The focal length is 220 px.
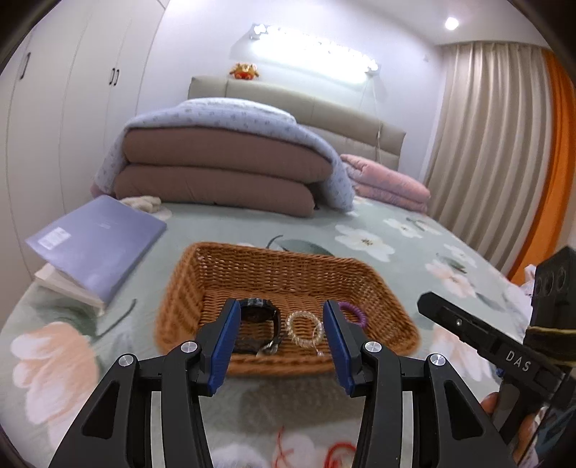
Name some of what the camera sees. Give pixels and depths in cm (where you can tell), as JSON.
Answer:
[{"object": "clear bead bracelet", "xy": [304, 329]}, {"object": "silver clip", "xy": [268, 348]}, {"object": "purple book", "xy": [97, 237], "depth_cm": 27.7}, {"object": "red cord", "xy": [334, 451]}, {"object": "wicker basket", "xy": [273, 266], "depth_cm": 32.6}, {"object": "blue blanket", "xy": [225, 122], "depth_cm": 51.7}]

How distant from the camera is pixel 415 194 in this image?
1285 millimetres

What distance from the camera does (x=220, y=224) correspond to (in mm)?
518

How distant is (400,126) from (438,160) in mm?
524

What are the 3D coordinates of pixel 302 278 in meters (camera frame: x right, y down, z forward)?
(0.029, 0.049, 0.338)

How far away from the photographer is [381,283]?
311mm

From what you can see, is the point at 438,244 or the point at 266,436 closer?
the point at 266,436

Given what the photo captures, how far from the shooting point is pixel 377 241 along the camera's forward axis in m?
0.65

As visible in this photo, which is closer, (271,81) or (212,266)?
(212,266)

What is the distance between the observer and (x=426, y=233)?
0.94 metres

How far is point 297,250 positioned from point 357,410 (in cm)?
34.6

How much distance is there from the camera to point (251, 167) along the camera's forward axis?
1.949ft

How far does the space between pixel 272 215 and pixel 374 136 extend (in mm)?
1563

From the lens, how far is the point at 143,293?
0.885ft

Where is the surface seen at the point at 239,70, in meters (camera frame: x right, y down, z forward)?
(-0.342, -1.364, 1.304)

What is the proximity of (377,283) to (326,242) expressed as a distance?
25.2cm

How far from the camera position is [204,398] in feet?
0.56

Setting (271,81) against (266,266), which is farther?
(271,81)
